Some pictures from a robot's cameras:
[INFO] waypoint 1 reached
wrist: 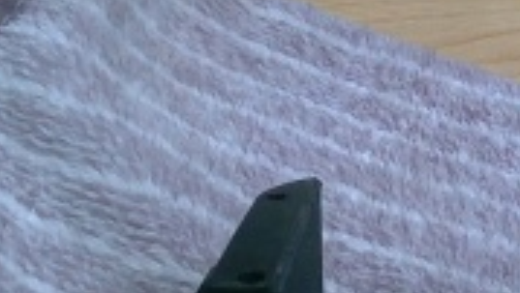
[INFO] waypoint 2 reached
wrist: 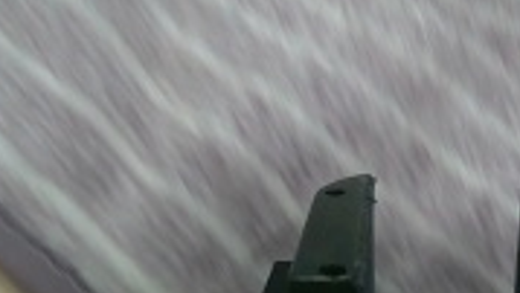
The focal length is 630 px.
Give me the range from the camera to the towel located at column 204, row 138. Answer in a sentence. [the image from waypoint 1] Relative to the camera, the towel located at column 204, row 138 sits at a depth of 185 millimetres.
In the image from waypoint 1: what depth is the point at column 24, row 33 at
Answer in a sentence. Along the camera's viewing axis, the point at column 24, row 33 is 192 millimetres out.
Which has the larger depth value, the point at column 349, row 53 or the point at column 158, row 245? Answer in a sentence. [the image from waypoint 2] Seen from the camera, of the point at column 349, row 53 and the point at column 158, row 245 the further one is the point at column 349, row 53.
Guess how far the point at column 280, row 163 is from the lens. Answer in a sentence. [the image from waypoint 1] The camera's distance to the point at column 280, row 163 comes out to 180 millimetres.
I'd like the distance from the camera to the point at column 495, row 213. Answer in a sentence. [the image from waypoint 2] Measured from the camera, the point at column 495, row 213 is 127 millimetres away.
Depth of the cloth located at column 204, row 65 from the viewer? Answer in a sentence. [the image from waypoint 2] The z-distance from the camera to the cloth located at column 204, row 65 is 146 millimetres.
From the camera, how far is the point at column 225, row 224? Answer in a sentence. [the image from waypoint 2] Seen from the camera, the point at column 225, row 224 lies at a depth of 126 millimetres.
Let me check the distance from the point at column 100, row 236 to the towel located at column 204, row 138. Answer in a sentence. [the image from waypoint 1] The real-world distance between the point at column 100, row 236 and the towel located at column 204, row 138 is approximately 42 millimetres.
